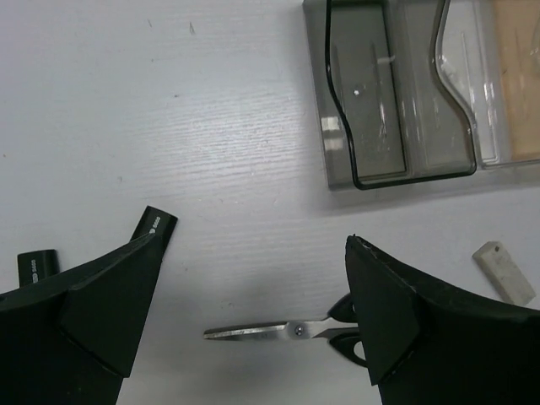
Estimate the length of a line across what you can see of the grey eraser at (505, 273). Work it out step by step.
True span ≈ 2.3 cm
Opposite edges: (492, 283), (516, 266)
Span in pixels = √((516 - 492)² + (283 - 266)²) = 29 px
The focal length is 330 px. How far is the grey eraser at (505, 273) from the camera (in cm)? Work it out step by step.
Depth = focal length × true span / span in pixels = 330 × 2.3 / 29 = 26.2 cm
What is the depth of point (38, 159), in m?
0.237
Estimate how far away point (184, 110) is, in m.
0.248
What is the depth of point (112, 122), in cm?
24.2
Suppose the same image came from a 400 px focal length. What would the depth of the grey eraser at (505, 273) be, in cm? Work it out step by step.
Depth = focal length × true span / span in pixels = 400 × 2.3 / 29 = 31.7 cm
